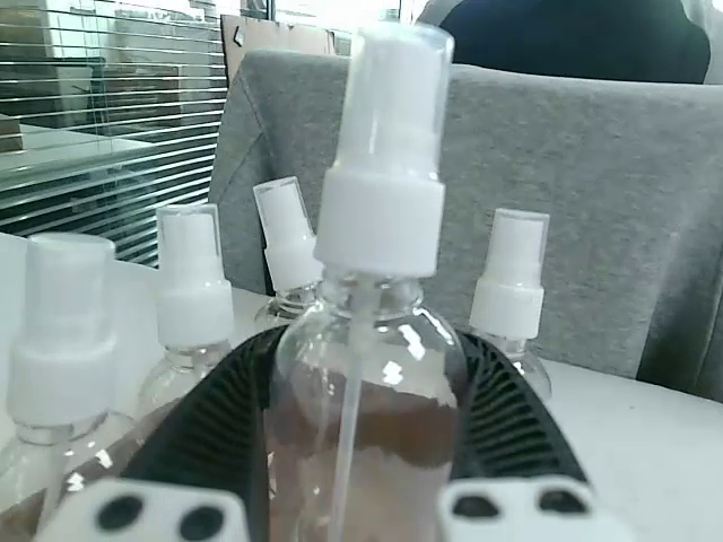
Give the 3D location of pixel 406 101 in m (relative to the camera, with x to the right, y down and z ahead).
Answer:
(0.006, -0.030, 0.091)

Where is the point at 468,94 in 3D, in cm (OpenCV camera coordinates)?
(6.0, -11.1, 31.9)

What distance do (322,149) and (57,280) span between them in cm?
30.0

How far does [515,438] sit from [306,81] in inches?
13.88

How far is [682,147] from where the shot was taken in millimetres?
290

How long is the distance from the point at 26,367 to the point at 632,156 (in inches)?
12.10

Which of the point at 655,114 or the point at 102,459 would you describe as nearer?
the point at 102,459

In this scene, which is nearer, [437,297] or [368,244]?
[368,244]

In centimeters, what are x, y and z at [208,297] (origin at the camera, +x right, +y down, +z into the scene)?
(-4.7, 0.8, 14.8)

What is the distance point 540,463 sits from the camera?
0.278 feet

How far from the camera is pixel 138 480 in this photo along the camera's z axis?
7.8 cm

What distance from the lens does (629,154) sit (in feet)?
0.980

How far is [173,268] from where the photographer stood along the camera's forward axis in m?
0.146

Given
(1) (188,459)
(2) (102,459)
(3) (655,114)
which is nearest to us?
(1) (188,459)

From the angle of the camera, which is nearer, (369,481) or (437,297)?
(369,481)

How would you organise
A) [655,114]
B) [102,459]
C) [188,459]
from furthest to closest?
[655,114]
[102,459]
[188,459]

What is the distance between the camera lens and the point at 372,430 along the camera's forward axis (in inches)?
4.08

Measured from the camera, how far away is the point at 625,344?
339 millimetres

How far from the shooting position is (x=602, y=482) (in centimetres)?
26.9

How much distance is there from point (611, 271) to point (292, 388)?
0.907ft

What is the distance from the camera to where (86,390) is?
0.115m

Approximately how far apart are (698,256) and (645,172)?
2.66 inches
